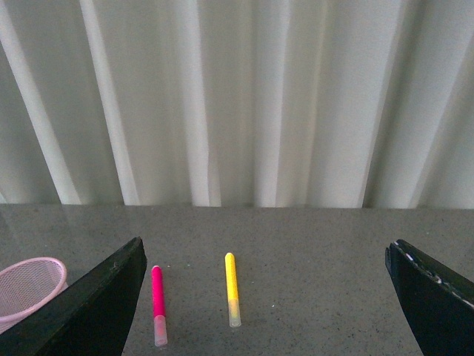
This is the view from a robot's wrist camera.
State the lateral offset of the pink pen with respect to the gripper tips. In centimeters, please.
13.4 to the left
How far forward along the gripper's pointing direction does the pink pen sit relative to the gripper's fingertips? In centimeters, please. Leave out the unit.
24.8
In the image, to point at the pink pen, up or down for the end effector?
down
